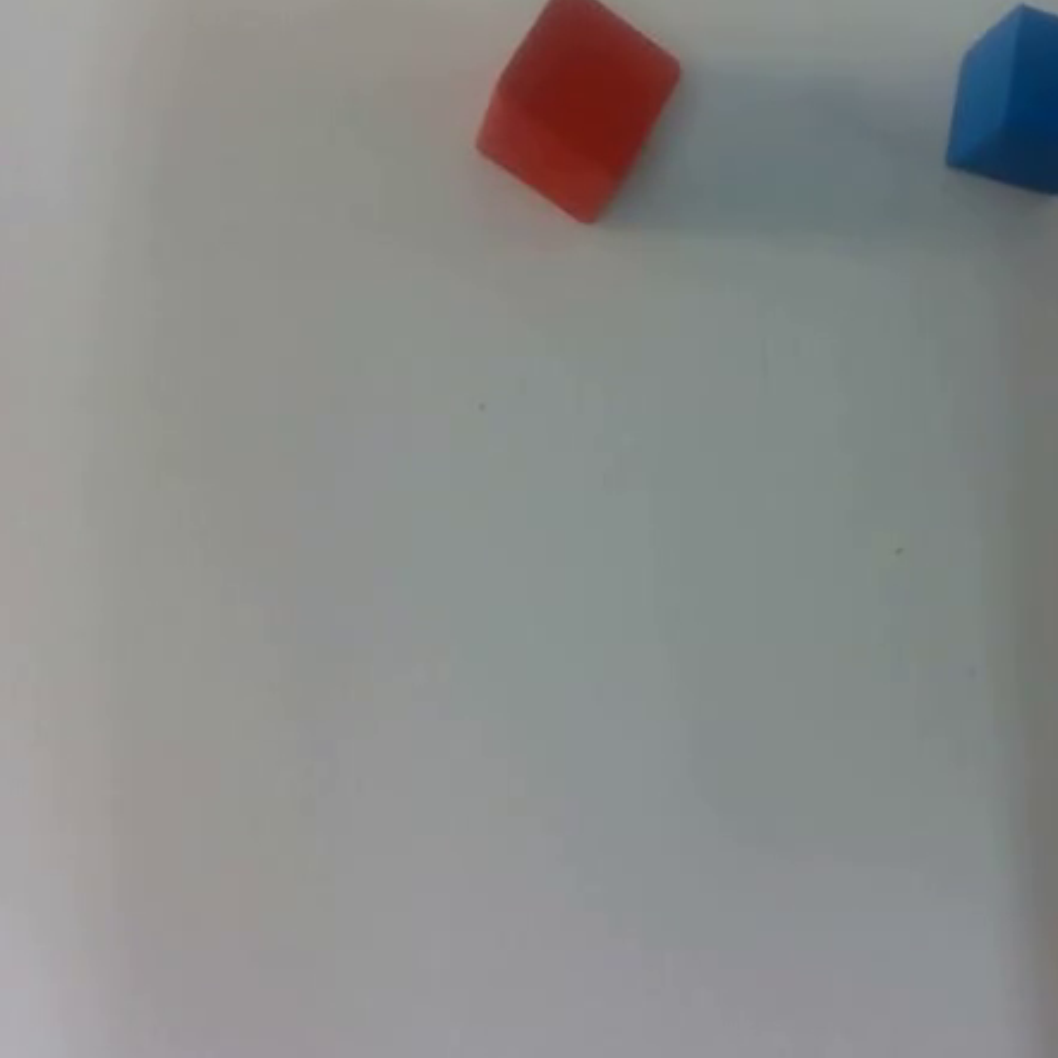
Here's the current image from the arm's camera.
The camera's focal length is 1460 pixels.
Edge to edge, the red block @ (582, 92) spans 3.0 centimetres.
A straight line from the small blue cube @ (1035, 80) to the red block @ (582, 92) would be 10.4 centimetres long.
